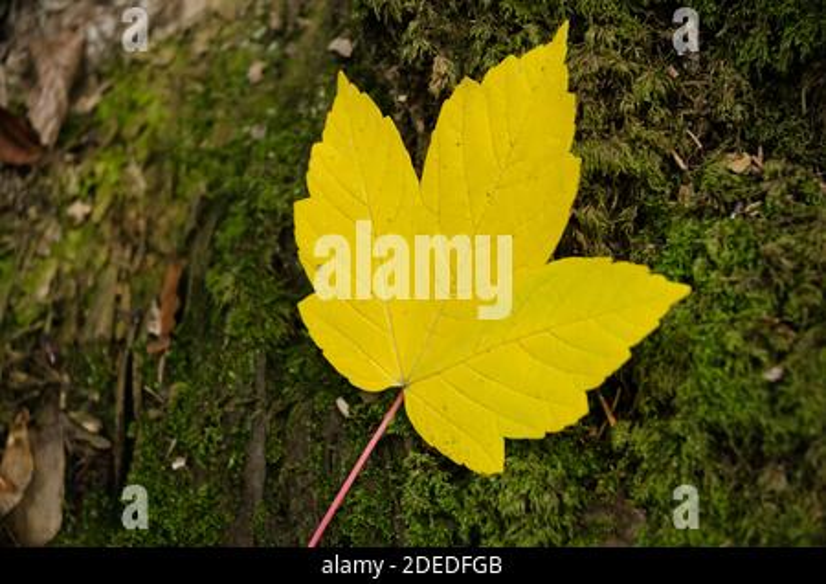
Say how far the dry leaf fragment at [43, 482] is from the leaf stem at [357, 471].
Approximately 112 mm.
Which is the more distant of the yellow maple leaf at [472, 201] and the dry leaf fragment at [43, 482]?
My answer is the dry leaf fragment.
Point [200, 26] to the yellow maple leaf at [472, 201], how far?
My estimate is 175 mm.
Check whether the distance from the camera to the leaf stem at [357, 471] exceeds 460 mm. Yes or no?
No.
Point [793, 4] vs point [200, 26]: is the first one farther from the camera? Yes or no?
No.
